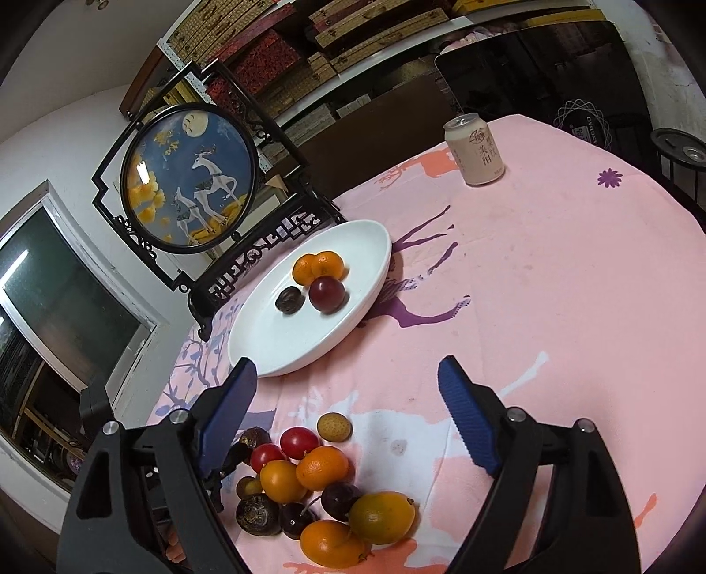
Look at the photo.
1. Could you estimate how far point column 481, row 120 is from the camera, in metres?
0.269 metres, roughly.
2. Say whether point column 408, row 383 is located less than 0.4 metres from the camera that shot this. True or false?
true
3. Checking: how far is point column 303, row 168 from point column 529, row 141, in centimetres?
Roughly 40.4 centimetres in a straight line.
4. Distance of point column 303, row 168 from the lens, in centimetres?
About 47.1 centimetres.
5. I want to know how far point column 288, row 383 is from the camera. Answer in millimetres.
It's 271 millimetres away.
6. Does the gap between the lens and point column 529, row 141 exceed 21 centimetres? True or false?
true
